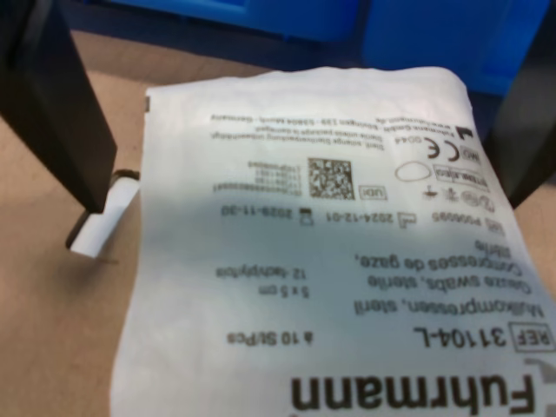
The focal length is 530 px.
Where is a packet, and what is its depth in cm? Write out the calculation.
Position in the image: (331, 261)
Edge pixels: (142, 242), (524, 242)
Span in the image = 524 - 142 = 382 px
Actual span ~ 6.9 cm
Distance from the camera = focal length * actual span / span in the image = 530 * 6.9 / 382 = 9.6 cm
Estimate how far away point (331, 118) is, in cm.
10.7
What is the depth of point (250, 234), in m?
0.090
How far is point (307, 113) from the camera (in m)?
0.107
